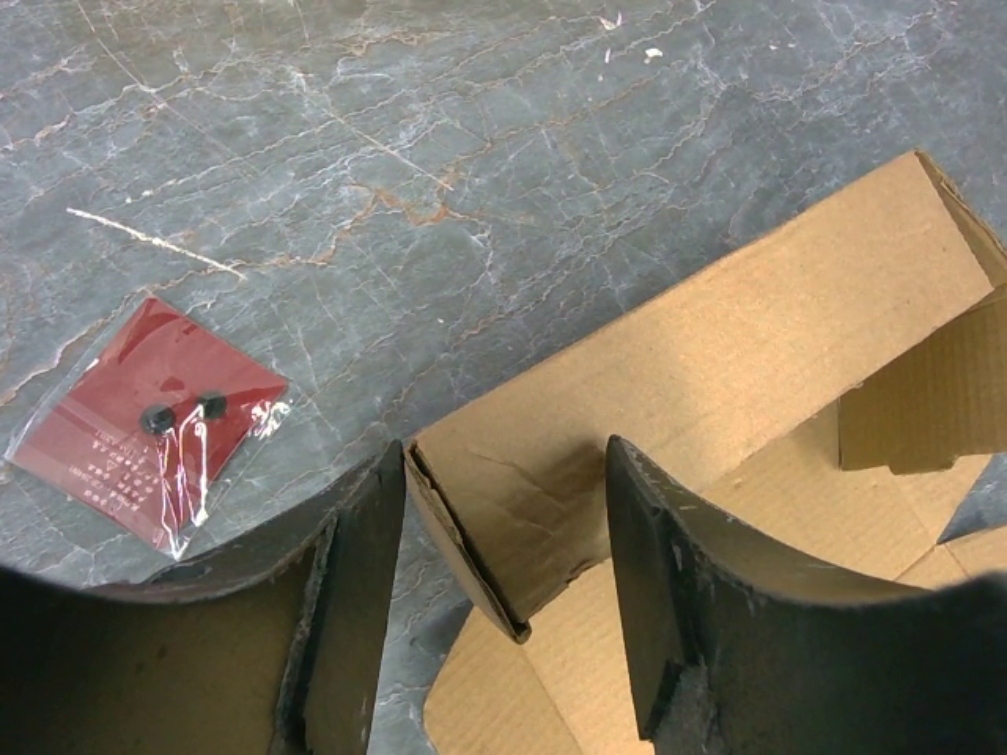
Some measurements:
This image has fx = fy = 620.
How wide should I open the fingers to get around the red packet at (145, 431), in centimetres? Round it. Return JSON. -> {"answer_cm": 6}
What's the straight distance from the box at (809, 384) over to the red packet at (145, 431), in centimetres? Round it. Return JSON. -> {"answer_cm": 21}
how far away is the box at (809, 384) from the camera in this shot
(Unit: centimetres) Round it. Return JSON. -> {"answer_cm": 16}
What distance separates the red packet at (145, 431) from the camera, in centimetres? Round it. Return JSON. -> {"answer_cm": 21}
